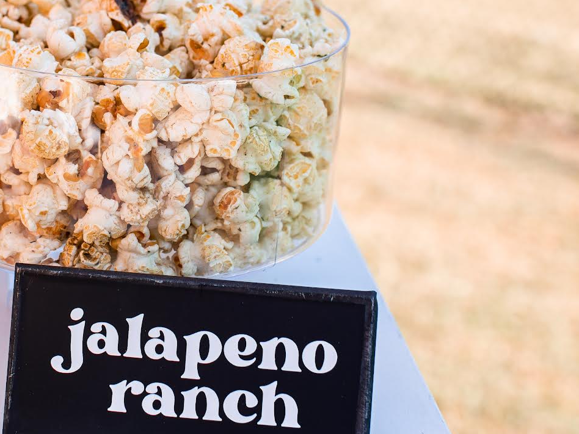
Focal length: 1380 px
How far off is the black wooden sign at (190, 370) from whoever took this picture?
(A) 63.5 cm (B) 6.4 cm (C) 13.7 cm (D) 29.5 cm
A
